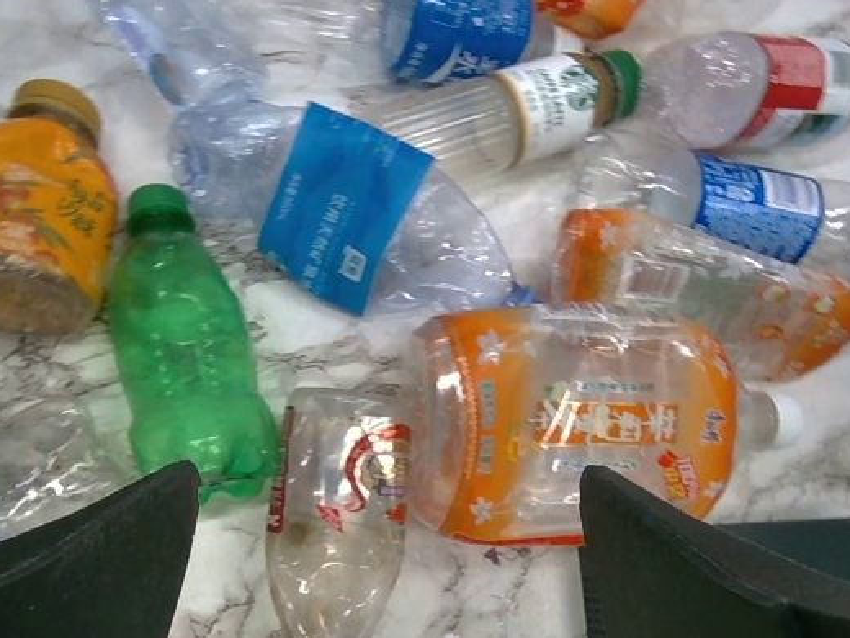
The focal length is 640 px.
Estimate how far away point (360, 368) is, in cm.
34.1
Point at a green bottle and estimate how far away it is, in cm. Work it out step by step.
Position in the image: (177, 321)
Edges: (118, 364), (245, 327)
Size in the image = sqrt((245 - 118)**2 + (364 - 327)**2) = 132 px
Actual size ~ 5.6 cm
Depth = focal length * actual size / size in the image = 640 * 5.6 / 132 = 27.2 cm
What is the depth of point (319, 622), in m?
0.265
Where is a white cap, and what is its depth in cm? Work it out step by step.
Position in the image: (788, 411)
Edges: (785, 394), (787, 445)
Size in the image = sqrt((787 - 785)**2 + (445 - 394)**2) = 51 px
Actual size ~ 2.5 cm
Depth = focal length * actual size / size in the image = 640 * 2.5 / 51 = 31.4 cm
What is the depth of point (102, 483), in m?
0.259
